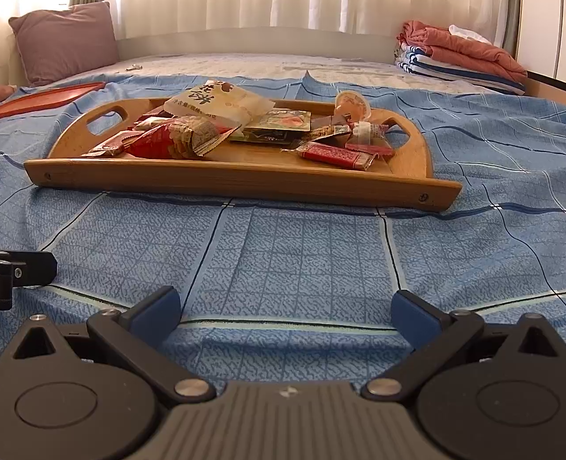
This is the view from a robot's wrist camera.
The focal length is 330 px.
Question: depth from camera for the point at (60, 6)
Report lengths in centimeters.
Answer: Close to 109.1 cm.

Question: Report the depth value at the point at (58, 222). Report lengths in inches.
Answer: About 7.7 in.

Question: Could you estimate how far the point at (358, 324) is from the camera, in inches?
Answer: The camera is 5.6 in from the point at (358, 324).

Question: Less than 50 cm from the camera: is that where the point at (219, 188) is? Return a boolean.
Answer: True

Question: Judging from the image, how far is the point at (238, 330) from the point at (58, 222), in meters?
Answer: Estimated: 0.162 m.

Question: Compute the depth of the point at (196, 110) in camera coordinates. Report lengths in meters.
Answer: I'd estimate 0.311 m.

